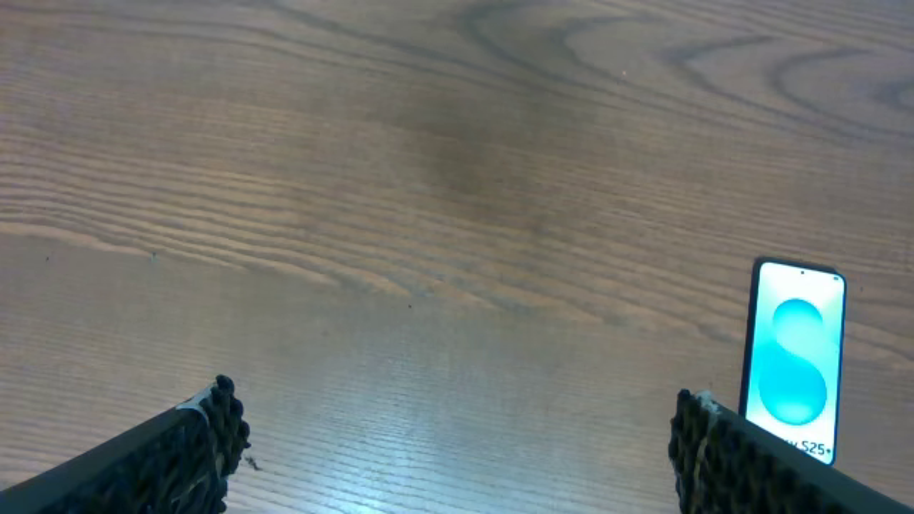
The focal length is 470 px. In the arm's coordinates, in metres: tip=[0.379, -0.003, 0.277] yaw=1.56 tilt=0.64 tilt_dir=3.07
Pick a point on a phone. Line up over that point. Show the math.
Phone: pixel (794, 334)
Where the gripper would land: (442, 361)
Gap right in the image ≈ 0.290 m
Gap up in the image ≈ 0.023 m
Image right, in the arm's axes = (cos(yaw), sin(yaw)) = (cos(1.56), sin(1.56)) = (0.011, 1.000)
Image up, in the arm's axes = (-sin(yaw), cos(yaw)) = (-1.000, 0.011)
Move = gap right × image right + gap up × image up = 0.290 × (0.011, 1.000) + 0.023 × (-1.000, 0.011) = (-0.020, 0.290) m
Target = tip + move = (0.379, -0.003) + (-0.020, 0.290) = (0.359, 0.287) m
Distance to move = √((-0.020)² + 0.290²) = 0.291 m
Lined up already (within 0.02 m)? 0.291 ≥ 0.02, so no
